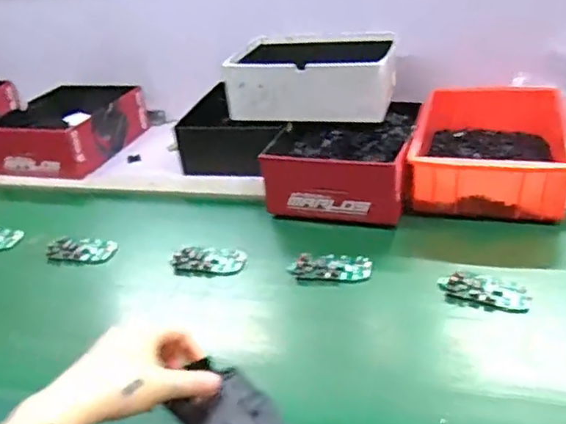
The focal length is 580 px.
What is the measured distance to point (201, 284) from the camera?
2.367 feet

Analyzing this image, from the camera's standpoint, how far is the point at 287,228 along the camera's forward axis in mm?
810

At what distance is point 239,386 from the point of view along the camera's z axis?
0.50 meters

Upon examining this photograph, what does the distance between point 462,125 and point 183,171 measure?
475 mm

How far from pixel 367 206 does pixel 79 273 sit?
387mm

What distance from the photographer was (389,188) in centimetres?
74.7

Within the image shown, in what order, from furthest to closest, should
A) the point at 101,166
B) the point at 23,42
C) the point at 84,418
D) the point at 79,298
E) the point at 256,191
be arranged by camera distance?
the point at 23,42 > the point at 101,166 > the point at 256,191 > the point at 79,298 > the point at 84,418

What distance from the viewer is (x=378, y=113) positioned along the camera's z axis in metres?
0.86

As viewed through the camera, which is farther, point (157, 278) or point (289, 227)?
point (289, 227)

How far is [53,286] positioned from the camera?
2.487 feet

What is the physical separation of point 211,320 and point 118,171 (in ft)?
1.52

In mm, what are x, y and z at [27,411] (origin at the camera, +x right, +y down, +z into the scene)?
(-167, 131, 390)

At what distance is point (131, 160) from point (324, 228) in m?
0.44

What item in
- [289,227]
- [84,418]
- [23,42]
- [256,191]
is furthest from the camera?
[23,42]

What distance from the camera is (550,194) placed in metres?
0.72

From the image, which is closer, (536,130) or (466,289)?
(466,289)

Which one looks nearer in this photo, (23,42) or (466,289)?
(466,289)

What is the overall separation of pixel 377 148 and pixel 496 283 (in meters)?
0.28

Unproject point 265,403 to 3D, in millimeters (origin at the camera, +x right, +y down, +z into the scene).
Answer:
(-15, 161, 491)

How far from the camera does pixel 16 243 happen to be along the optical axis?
0.86 metres

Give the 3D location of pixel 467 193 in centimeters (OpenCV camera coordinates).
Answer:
(24.1, -2.4, 75.1)

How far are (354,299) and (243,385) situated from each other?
209mm

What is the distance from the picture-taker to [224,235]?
81.0cm
